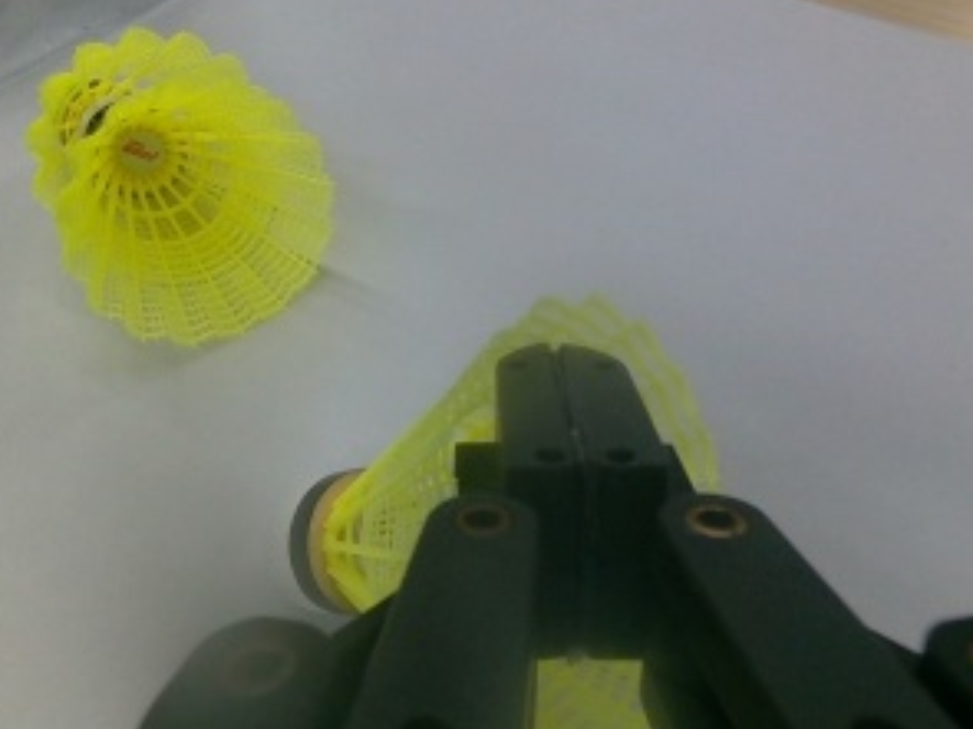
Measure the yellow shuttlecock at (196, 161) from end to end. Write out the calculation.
True size ≈ 6.1 cm
Edges: (79, 279), (266, 93)
Size in the image = √((266 − 79)² + (279 − 93)²) = 264 px
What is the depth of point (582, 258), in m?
0.206
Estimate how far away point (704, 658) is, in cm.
6.3
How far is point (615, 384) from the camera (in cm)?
10.4
